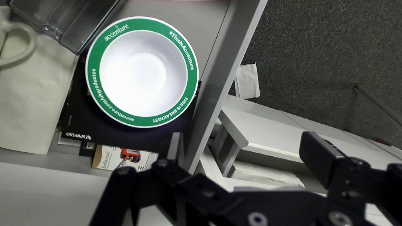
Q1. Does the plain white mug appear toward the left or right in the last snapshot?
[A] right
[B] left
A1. [B] left

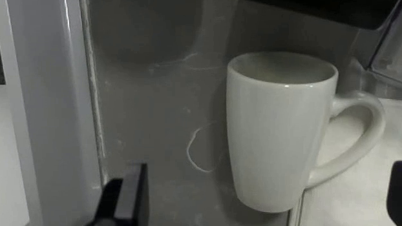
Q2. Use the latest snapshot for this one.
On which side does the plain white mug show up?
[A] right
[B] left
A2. [A] right

